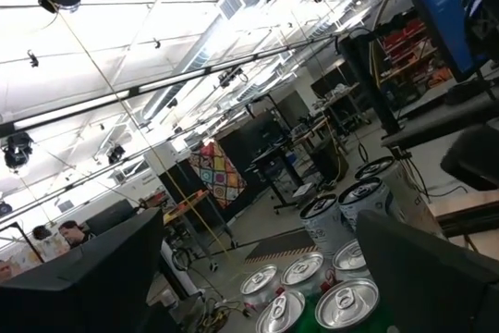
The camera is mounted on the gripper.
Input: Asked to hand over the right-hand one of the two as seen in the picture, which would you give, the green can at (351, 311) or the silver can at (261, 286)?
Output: The green can.
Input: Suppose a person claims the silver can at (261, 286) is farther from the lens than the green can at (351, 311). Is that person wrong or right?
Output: Right.
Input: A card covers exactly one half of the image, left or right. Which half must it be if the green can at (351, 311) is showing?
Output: Left.
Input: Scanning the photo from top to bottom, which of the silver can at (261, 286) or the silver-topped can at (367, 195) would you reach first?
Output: The silver-topped can.
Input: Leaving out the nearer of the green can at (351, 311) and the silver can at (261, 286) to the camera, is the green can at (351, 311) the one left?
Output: No.
